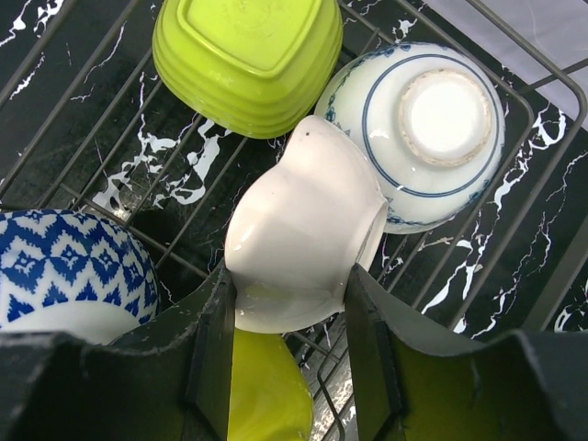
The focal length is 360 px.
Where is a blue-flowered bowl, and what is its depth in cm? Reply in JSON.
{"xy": [78, 276], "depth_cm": 15.5}
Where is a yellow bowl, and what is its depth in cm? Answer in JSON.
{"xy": [250, 63], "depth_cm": 17.6}
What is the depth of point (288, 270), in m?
0.13
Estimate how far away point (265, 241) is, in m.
0.12
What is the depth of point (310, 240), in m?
0.13
